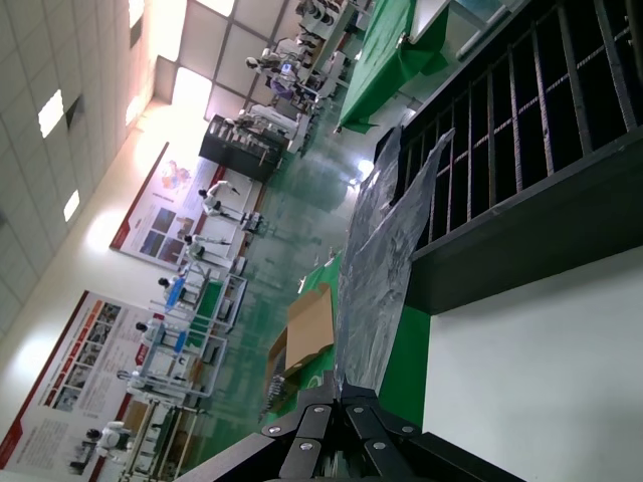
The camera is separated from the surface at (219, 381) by 5953 mm.
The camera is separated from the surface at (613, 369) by 399 mm.
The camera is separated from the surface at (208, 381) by 6330 mm.
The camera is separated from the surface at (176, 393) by 6282 mm.
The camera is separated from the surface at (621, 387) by 387 mm.
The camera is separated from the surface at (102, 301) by 7099 mm.
